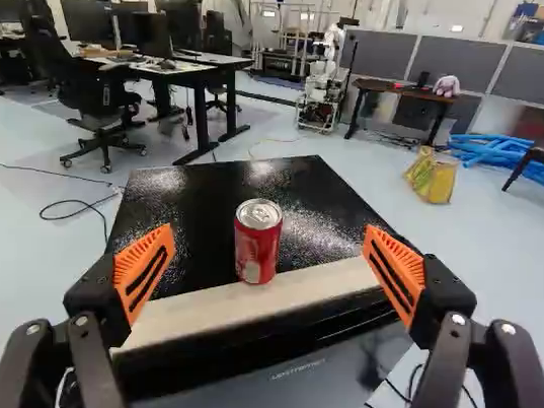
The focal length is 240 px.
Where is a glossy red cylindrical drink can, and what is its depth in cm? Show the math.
Position in the image: (258, 245)
Edge pixels: (258, 198), (258, 284)
Size in the image = 284 - 198 = 86 px
Actual size ~ 11.0 cm
Distance from the camera = focal length * actual size / size in the image = 240 * 11.0 / 86 = 30.7 cm
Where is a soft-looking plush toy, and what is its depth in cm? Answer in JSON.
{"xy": [446, 85], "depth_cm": 244.4}
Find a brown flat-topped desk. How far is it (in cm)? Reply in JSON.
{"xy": [401, 89], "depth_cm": 260.7}
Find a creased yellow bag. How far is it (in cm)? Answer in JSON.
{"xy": [433, 177], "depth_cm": 189.6}
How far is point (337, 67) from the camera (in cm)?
290.7
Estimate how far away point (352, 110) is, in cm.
315.4
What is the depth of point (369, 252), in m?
0.173
